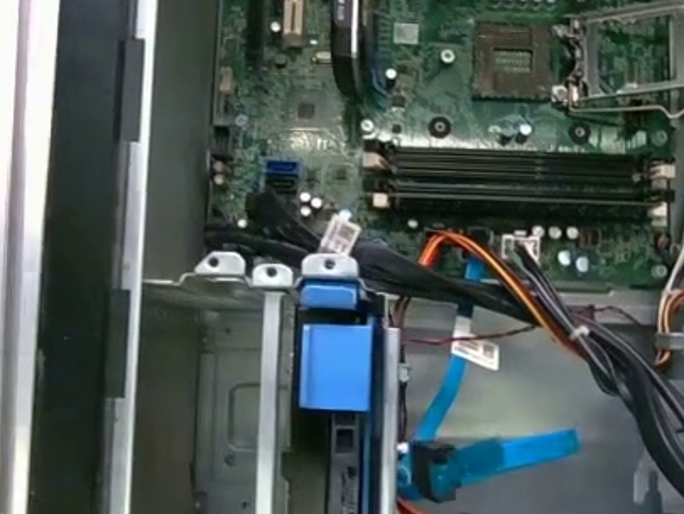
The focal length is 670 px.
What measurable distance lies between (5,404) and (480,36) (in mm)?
325

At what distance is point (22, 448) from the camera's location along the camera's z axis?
0.37m

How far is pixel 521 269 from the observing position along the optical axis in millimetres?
306

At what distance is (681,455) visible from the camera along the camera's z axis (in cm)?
23.0

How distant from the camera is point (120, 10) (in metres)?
0.21

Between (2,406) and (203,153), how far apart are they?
180 mm

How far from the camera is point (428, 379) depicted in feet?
1.17

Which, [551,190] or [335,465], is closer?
[335,465]

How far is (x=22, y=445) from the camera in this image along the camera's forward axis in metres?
0.37

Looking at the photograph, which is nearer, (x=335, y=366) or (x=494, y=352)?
(x=335, y=366)

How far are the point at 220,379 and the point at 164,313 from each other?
7.7 centimetres

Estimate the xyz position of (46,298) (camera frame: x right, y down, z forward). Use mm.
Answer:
(-84, 12, 198)

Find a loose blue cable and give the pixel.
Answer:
(487,462)

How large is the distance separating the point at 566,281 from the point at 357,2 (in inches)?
6.77

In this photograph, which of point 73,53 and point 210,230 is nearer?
point 73,53

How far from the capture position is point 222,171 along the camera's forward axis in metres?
0.35

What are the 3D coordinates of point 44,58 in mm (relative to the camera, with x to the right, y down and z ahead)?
(-167, -111, 400)

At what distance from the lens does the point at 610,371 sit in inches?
10.88
